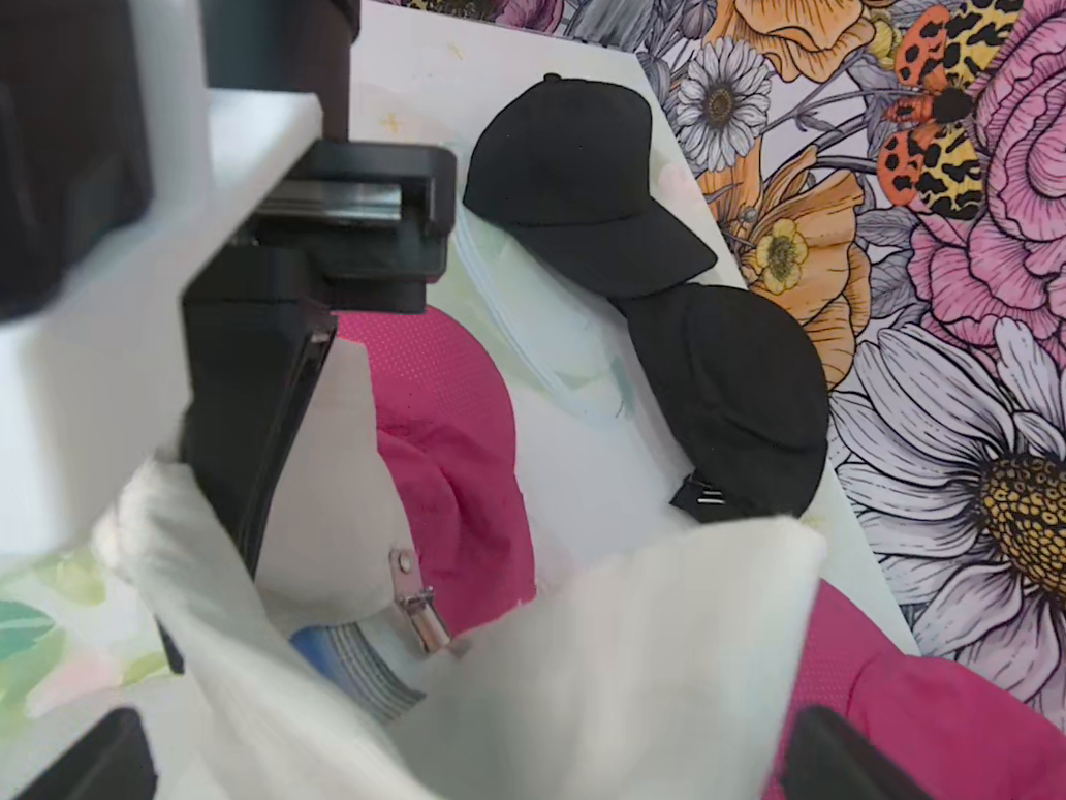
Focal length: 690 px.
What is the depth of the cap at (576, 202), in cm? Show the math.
Physical size ≈ 17.5 cm
Endpoints: (528, 89), (618, 297)
Apparent size = √((618 − 528)² + (297 − 89)²) = 227 px
Depth = focal length × physical size / apparent size = 690 × 17.5 / 227 = 53.2 cm
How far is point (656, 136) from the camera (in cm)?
71.0
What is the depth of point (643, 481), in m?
0.51
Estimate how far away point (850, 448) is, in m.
0.58
